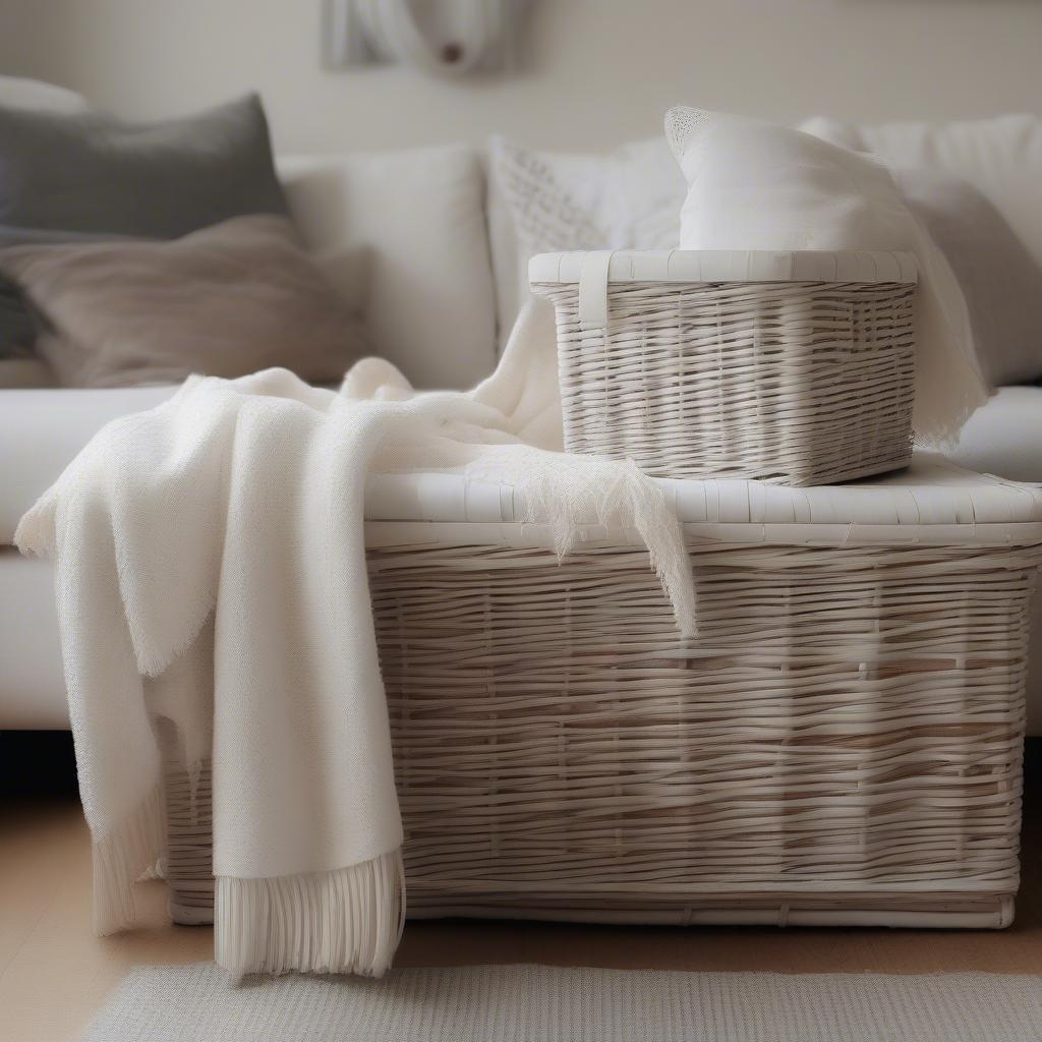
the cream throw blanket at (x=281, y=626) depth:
163 cm.
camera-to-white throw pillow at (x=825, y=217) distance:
176 cm.
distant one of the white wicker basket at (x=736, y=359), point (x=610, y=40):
Point (x=610, y=40).
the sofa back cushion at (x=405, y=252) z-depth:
270 cm.
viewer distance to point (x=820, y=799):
170 cm.
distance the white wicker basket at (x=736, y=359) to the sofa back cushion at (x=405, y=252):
110 cm.
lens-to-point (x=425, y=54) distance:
296 cm.
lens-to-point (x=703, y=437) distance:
172 cm.
